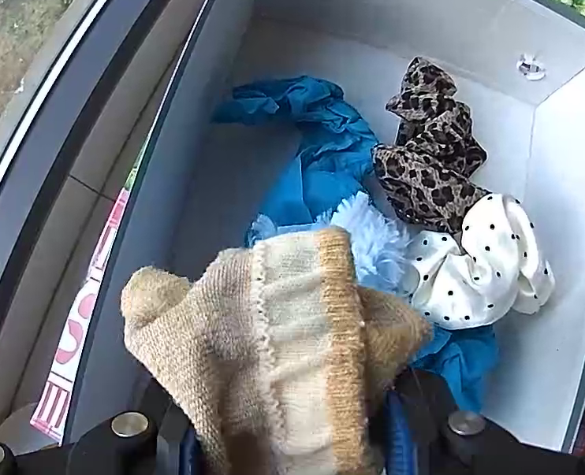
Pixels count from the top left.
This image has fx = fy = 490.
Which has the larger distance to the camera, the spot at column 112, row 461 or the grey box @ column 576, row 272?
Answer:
the grey box @ column 576, row 272
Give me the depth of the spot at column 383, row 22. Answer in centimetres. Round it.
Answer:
around 26 centimeters
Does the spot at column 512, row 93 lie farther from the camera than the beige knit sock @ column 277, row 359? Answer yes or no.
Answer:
yes
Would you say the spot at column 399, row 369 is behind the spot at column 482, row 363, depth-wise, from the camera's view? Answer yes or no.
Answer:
no
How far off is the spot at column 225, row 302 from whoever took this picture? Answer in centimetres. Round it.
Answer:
around 9 centimeters
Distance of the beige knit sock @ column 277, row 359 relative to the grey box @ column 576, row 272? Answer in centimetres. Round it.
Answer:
around 18 centimeters
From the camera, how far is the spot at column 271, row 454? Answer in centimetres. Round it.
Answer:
around 8 centimeters
